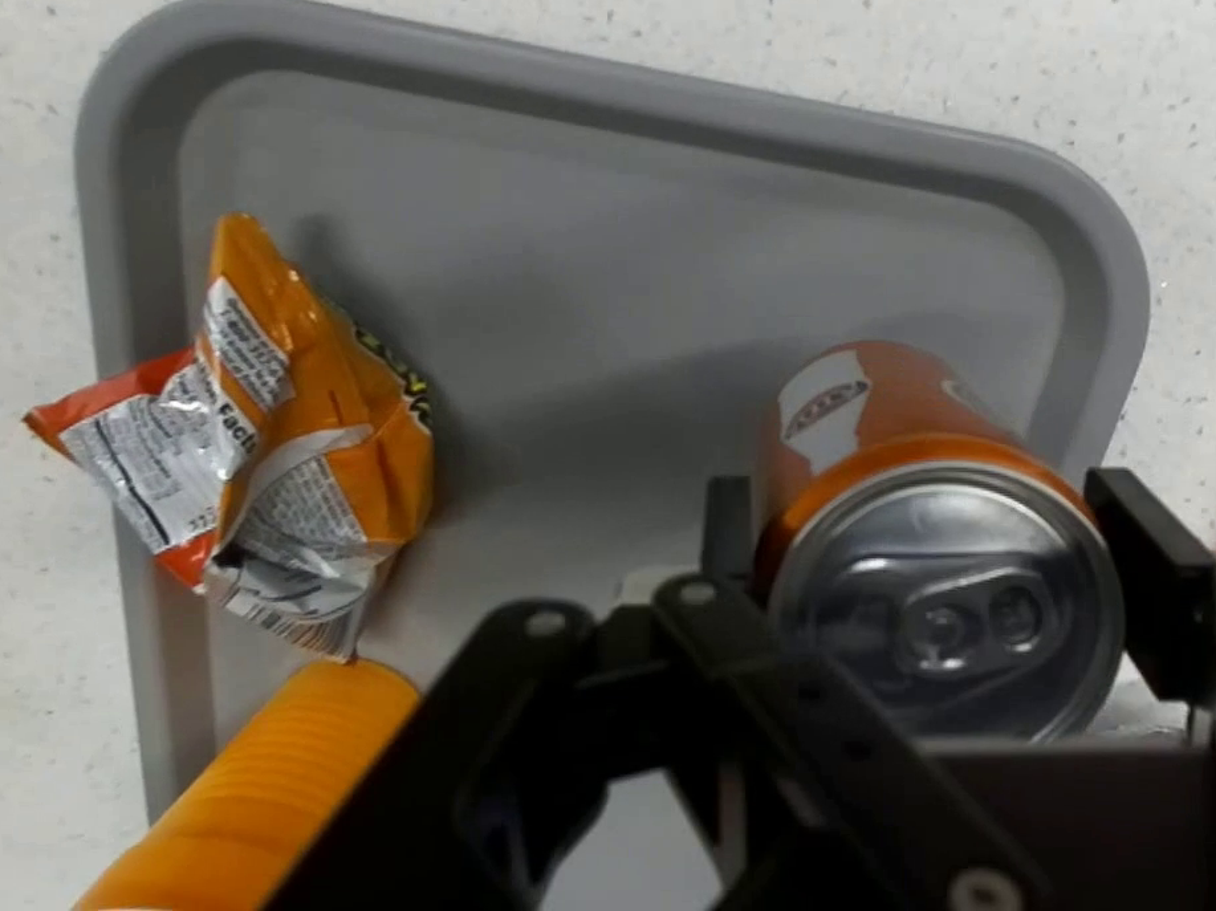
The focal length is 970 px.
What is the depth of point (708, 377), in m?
0.306
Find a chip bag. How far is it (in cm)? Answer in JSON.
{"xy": [253, 448], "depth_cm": 25.6}
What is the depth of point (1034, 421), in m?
0.308
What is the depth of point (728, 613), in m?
0.119
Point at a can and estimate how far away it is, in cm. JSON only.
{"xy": [931, 564], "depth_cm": 14.6}
